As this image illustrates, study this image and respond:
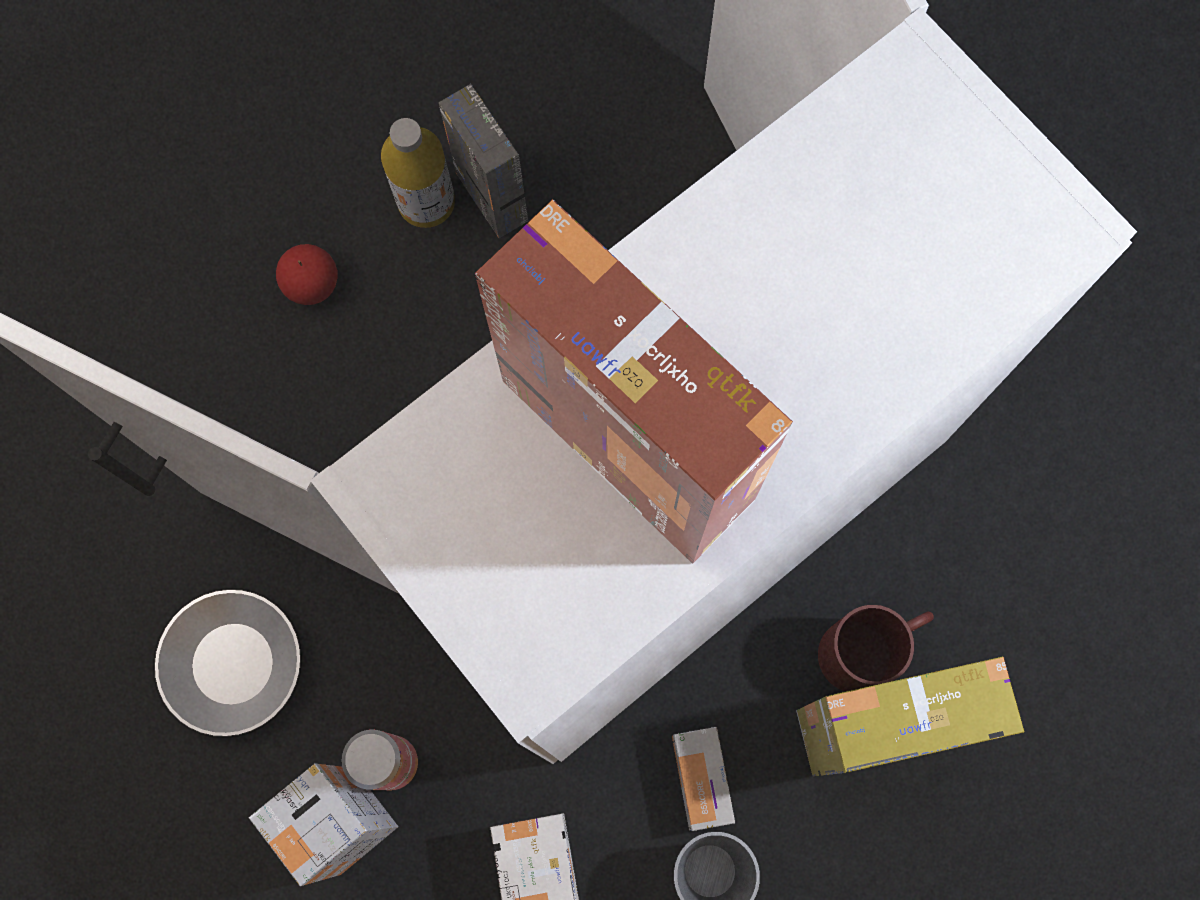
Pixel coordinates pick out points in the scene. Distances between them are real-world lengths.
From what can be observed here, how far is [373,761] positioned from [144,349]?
0.53 m

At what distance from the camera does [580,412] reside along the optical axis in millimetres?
835

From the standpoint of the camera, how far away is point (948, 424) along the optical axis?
128.0 centimetres

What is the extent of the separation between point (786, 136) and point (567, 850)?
709 mm

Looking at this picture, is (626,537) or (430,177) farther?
(430,177)

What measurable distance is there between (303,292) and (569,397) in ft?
2.52

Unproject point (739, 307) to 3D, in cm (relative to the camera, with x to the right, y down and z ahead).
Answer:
(9.2, -9.4, 97.5)

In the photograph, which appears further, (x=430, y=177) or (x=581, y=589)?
(x=430, y=177)

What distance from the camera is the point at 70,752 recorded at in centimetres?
146.8

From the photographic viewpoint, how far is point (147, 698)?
147.9 cm

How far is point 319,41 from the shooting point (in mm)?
1643

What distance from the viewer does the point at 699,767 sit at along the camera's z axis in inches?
55.59

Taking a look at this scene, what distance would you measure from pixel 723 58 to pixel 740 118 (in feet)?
0.22

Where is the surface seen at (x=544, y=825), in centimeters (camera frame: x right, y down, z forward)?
(-5.2, 34.9, 137.8)

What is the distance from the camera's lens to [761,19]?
1.34 meters

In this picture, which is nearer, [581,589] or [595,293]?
[595,293]

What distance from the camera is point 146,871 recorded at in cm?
144.1
